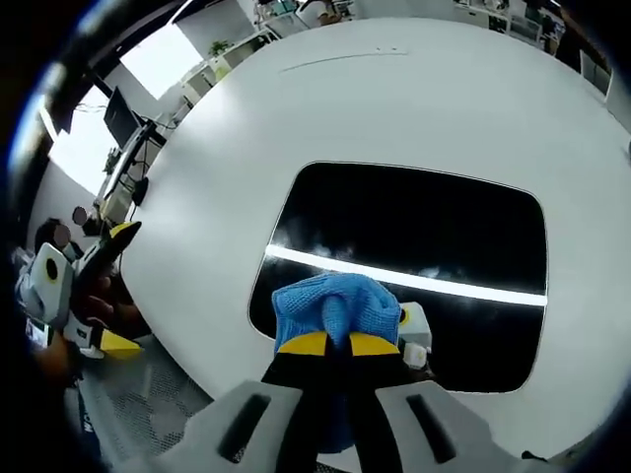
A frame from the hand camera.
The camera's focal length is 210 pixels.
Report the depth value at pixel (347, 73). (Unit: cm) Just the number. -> 26.4
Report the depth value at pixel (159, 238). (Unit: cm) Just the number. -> 26.6
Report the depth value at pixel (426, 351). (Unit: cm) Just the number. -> 10.6
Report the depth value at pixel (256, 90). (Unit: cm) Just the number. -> 35.3
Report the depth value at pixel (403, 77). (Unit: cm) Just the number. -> 21.8
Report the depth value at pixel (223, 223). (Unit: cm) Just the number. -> 21.4
